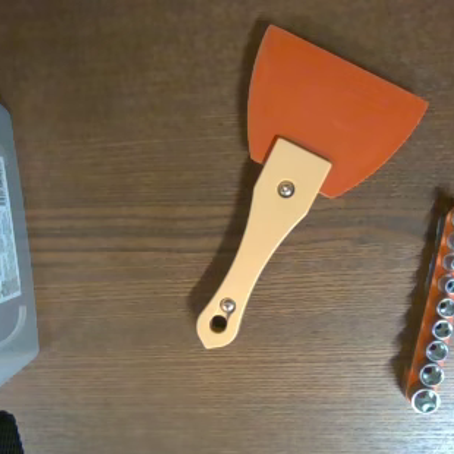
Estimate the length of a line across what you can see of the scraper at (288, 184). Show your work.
Actual size ≈ 18.2 cm
Opposite edges: (207, 347), (349, 63)
Size in pixels = √((349 − 207)² + (347 − 63)²) = 318 px
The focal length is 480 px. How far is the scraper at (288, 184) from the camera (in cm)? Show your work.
Depth = focal length × actual size ÷ size in pixels = 480 × 18.2 ÷ 318 = 27.5 cm
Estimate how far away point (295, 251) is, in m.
0.292
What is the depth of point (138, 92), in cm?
28.7
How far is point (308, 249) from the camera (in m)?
0.291
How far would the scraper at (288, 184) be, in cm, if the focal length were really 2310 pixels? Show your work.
Depth = focal length × actual size ÷ size in pixels = 2310 × 18.2 ÷ 318 = 132.2 cm
